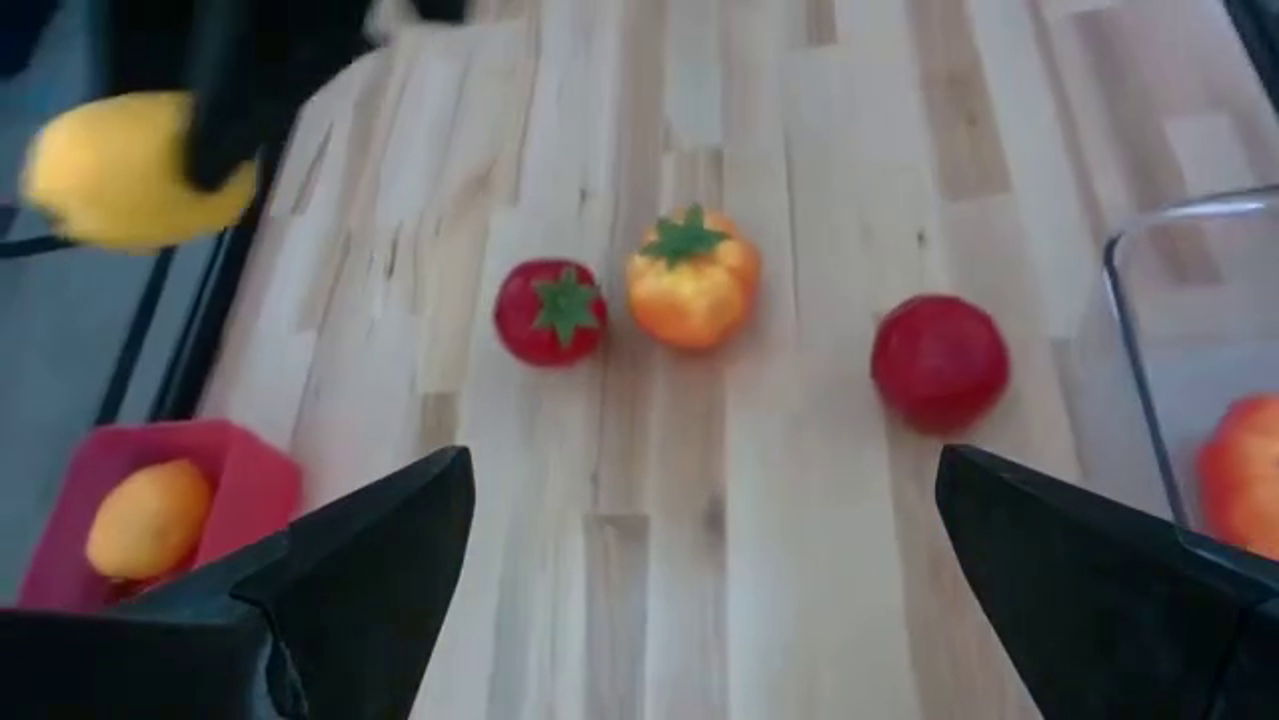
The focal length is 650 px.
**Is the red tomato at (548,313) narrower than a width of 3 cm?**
No.

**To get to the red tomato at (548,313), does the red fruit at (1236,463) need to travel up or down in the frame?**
up

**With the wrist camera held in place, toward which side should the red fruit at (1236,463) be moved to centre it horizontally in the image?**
left

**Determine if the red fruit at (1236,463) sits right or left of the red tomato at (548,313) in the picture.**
right

